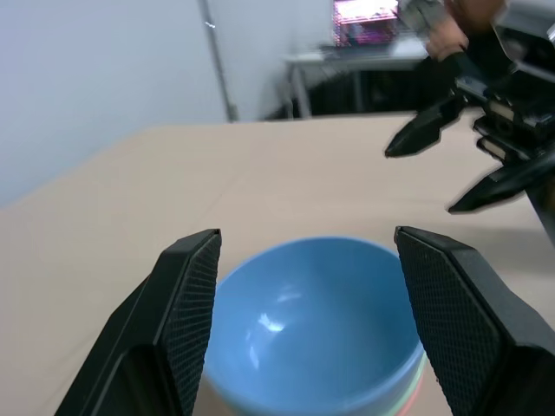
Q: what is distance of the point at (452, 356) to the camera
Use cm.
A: 7.0 cm
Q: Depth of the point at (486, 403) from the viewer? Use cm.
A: 6.1 cm
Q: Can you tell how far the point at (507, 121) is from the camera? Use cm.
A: 22.7 cm
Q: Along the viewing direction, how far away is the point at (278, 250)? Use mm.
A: 266 mm
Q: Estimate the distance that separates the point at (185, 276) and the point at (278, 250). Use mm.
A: 197 mm
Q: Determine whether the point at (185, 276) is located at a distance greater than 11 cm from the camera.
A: no
